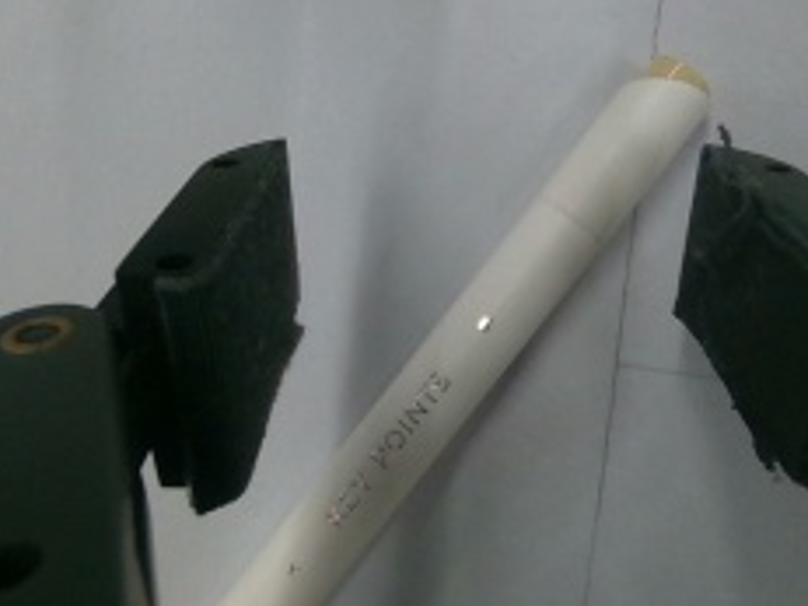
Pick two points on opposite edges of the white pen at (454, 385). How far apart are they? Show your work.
Actual size ≈ 1.2 cm
Endpoints: (416, 355), (477, 402)
Size in the image = √((477 − 416)² + (402 − 355)²) = 77 px
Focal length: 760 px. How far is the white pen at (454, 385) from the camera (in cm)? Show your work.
Distance = focal length × actual size ÷ size in the image = 760 × 1.2 ÷ 77 = 11.8 cm
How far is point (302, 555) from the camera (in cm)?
11.6
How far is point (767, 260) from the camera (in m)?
0.08
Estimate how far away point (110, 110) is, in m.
0.13
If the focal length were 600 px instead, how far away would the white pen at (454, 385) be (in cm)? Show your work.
Distance = focal length × actual size ÷ size in the image = 600 × 1.2 ÷ 77 = 9.4 cm
